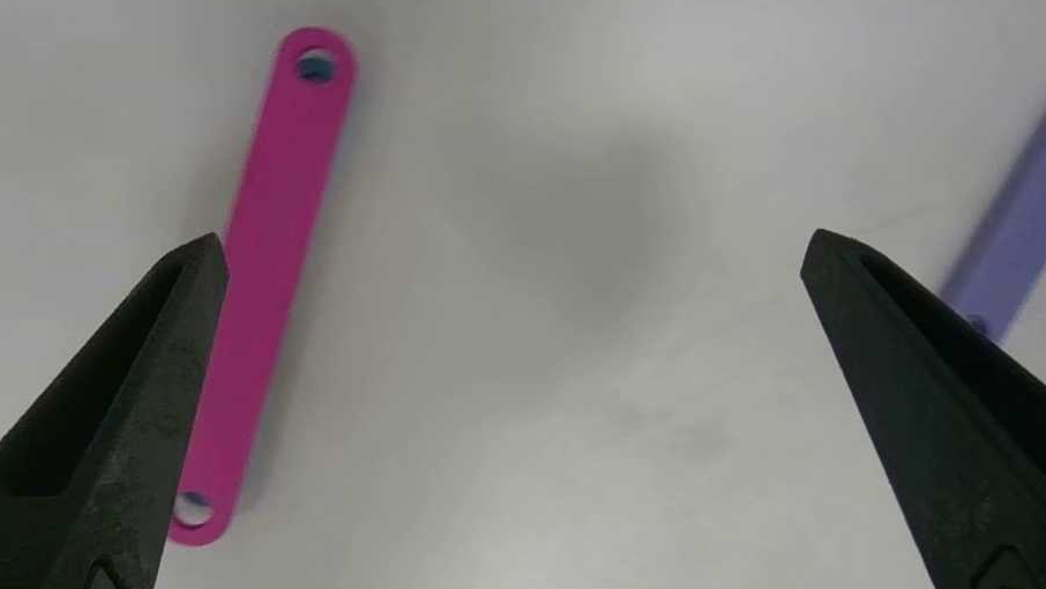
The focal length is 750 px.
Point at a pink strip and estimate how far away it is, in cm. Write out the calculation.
Pixel: (305, 105)
Opposite edges: (183, 543), (325, 30)
Size in pixels = sqrt((325 - 183)**2 + (543 - 30)**2) = 532 px
True size ~ 13.0 cm
Distance from the camera = focal length * true size / size in pixels = 750 * 13.0 / 532 = 18.3 cm
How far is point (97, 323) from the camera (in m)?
0.191
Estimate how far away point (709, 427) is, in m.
0.205
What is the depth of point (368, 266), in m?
0.196
